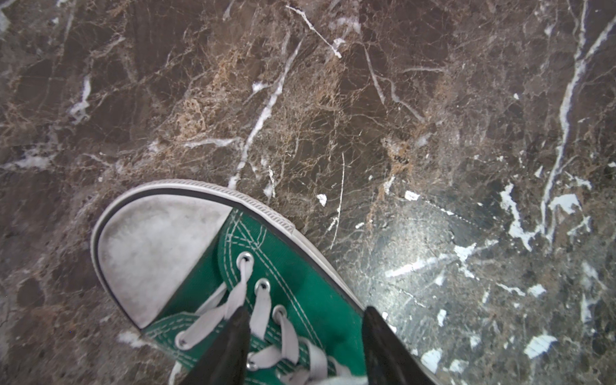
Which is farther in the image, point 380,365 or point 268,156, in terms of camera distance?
point 268,156

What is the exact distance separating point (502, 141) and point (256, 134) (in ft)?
0.642

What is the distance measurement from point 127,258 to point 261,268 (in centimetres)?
6.5

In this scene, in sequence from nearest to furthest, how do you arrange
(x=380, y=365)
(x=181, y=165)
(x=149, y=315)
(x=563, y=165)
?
(x=380, y=365), (x=149, y=315), (x=181, y=165), (x=563, y=165)

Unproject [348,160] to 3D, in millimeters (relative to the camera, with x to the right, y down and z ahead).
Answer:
(30, -22, 170)

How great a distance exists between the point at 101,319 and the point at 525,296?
0.303m

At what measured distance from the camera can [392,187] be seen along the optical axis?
17.3 centimetres

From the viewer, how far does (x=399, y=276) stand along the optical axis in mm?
169

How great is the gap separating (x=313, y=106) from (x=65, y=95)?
17.0 centimetres

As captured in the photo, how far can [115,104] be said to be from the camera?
154 mm

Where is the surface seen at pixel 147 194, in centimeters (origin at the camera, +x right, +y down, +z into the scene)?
(-8.5, 0.1, 11.8)

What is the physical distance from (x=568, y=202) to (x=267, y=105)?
25.2 centimetres

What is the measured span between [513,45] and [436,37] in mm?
69

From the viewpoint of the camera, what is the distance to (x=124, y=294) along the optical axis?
0.111 metres

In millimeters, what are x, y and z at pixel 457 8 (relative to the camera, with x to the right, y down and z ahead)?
(124, -143, 188)

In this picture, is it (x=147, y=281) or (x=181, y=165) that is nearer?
(x=147, y=281)

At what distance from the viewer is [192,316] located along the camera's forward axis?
113mm

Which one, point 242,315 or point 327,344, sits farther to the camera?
point 327,344

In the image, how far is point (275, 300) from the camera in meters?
0.128

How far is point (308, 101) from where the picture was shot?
0.169 metres

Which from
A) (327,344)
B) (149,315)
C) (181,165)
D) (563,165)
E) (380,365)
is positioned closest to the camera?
(380,365)

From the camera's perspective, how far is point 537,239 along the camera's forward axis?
18.4 centimetres

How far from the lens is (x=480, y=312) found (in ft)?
0.573
